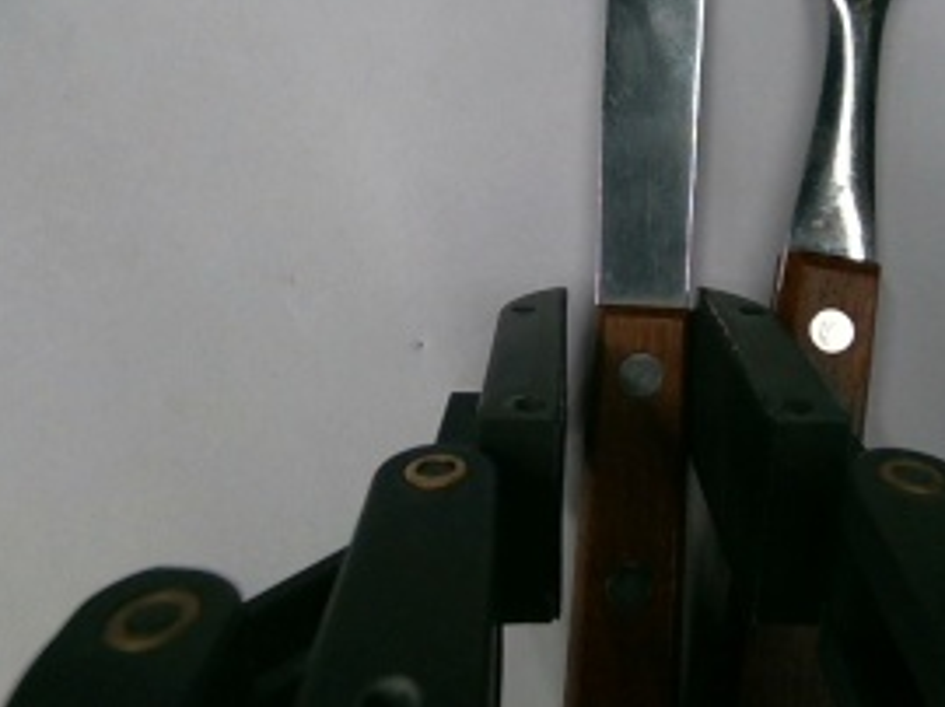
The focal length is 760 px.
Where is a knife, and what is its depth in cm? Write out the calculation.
Pixel: (631, 502)
Edge pixels: (597, 291), (691, 297)
Span in pixels = √((691 - 597)² + (297 - 291)²) = 94 px
Real span ≈ 1.1 cm
Depth = focal length · real span / span in pixels = 760 · 1.1 / 94 = 8.9 cm
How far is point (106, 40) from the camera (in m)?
0.113
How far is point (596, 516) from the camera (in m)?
0.084
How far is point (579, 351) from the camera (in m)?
0.091
